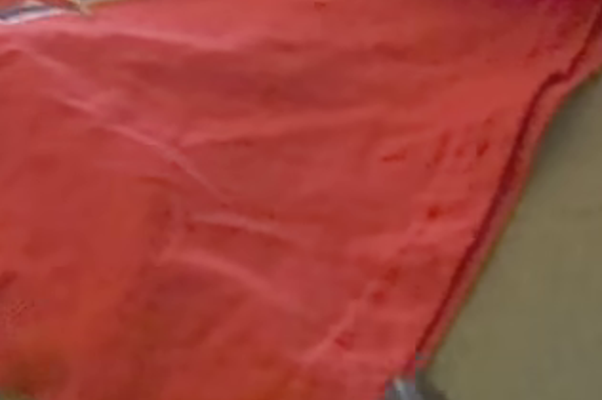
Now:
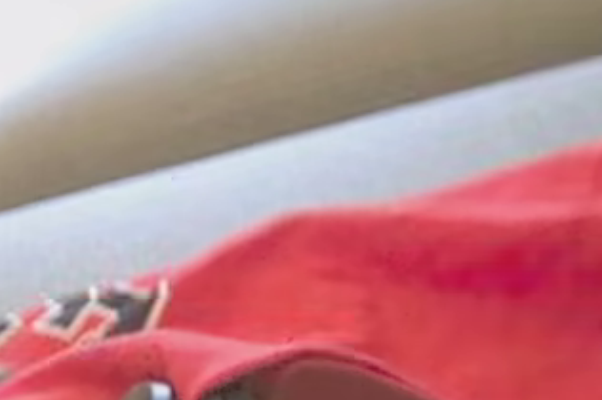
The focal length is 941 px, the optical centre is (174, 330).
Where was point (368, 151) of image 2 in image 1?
out of view
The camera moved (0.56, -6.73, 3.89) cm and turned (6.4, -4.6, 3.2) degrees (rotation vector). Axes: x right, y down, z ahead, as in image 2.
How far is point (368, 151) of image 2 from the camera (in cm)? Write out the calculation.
Same point in image 1: out of view, so can't triangulate
Depth by eye ~ 39.3 cm
